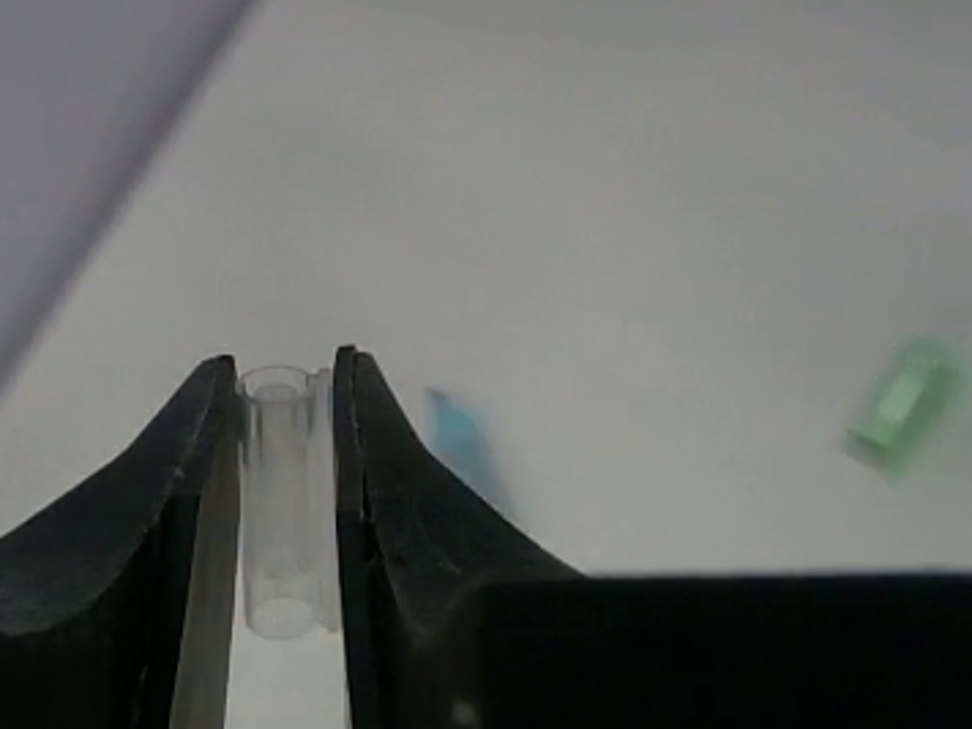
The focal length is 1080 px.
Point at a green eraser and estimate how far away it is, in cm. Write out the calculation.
Pixel: (913, 391)
Opposite edges: (870, 459), (943, 344)
Size in pixels = sqrt((943 - 870)^2 + (459 - 344)^2) = 136 px
Physical size: about 4.4 cm
Distance = focal length * physical size / size in pixels = 1080 * 4.4 / 136 = 34.9 cm
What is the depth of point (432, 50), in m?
0.601
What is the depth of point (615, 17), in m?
0.530
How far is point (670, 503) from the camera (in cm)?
39.9
